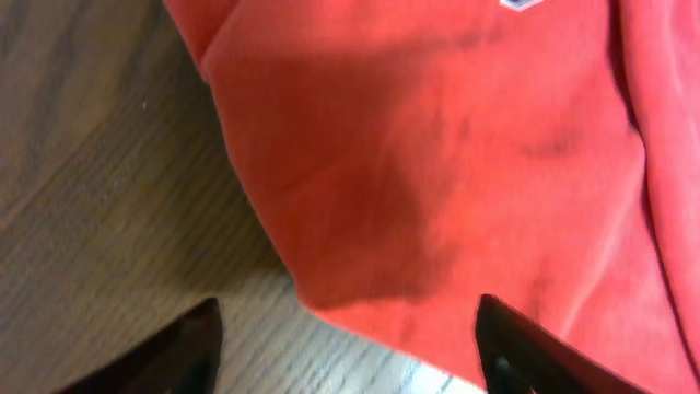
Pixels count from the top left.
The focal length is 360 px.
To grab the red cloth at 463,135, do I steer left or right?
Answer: Right.
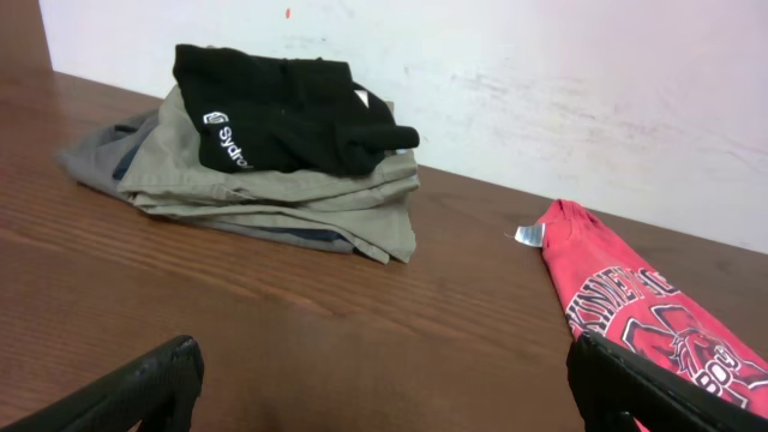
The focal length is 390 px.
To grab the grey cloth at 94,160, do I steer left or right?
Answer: Left.
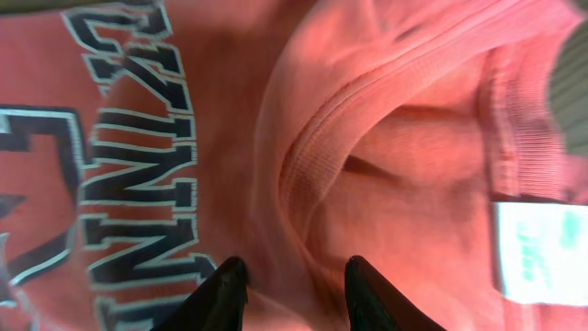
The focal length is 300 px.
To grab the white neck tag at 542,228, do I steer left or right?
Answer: Right.
